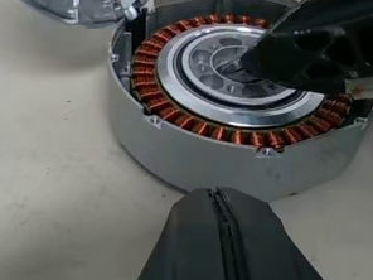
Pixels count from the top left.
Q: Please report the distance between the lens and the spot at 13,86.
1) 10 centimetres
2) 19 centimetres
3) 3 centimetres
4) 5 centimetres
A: 2
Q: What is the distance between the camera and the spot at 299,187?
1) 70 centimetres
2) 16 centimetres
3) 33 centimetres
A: 2
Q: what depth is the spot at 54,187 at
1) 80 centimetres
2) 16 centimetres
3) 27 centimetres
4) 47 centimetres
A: 2
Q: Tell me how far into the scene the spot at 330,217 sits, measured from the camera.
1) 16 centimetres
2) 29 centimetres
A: 1
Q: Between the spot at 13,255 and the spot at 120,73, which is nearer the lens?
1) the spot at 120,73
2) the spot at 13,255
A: 2
